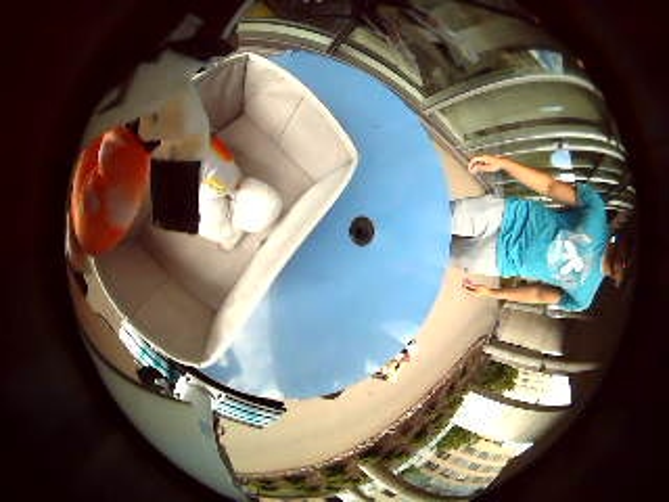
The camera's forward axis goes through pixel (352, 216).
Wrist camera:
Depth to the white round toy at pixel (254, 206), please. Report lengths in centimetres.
19.2 cm
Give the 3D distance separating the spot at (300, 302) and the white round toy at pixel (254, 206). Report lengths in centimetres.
22.5 cm
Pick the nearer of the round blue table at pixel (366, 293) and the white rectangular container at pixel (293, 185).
The white rectangular container
